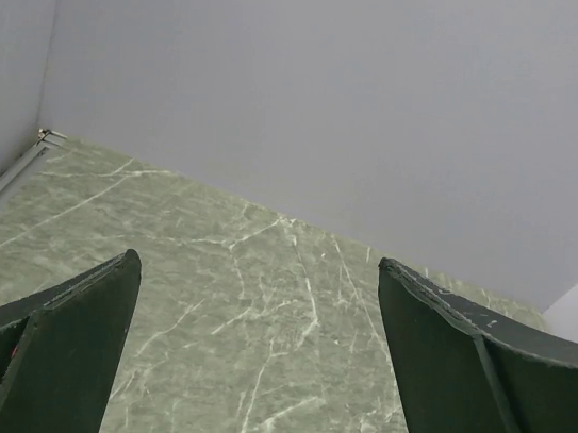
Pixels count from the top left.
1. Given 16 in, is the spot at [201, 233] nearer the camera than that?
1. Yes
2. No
2
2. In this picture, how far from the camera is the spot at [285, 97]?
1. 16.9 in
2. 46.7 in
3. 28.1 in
3
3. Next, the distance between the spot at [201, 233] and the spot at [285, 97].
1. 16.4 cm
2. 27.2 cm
2
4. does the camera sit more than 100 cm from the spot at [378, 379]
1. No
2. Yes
1
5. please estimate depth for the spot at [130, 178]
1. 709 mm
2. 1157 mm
1
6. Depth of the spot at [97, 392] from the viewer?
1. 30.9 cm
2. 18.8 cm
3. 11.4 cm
3
